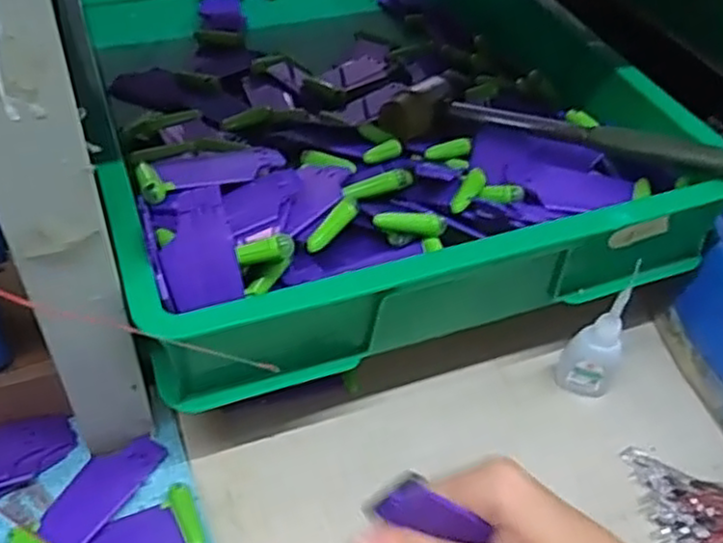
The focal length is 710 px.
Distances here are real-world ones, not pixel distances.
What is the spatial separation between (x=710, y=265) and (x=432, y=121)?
0.207m

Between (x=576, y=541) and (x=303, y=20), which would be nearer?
(x=576, y=541)

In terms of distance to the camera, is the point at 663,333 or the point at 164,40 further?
the point at 164,40

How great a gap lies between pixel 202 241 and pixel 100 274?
0.182 ft

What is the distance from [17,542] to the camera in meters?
0.379

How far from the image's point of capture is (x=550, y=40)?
1.801 ft

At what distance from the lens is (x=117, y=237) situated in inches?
14.07

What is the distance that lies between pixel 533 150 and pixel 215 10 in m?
0.333

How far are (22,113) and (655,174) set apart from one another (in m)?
0.367

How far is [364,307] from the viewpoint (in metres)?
0.403

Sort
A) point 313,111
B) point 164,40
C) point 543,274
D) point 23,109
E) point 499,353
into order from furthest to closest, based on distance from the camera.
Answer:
point 164,40 > point 313,111 > point 499,353 > point 543,274 > point 23,109

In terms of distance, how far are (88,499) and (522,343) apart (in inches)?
11.11

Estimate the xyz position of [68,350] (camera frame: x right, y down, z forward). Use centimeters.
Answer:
(-14.8, 4.0, 35.2)

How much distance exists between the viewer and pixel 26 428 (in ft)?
1.369

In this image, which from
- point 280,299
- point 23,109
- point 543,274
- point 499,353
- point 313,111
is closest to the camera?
point 23,109

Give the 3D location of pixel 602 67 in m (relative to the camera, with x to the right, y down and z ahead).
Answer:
(0.167, -0.142, 0.501)

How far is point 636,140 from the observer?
43.8 cm

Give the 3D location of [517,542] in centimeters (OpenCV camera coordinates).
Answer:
(5.8, 10.1, 26.9)

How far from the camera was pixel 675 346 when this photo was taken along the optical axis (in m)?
0.503

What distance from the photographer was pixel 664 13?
0.639 meters

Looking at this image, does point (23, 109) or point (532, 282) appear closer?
point (23, 109)

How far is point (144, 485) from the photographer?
0.410 meters

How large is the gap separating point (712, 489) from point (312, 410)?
0.247 meters
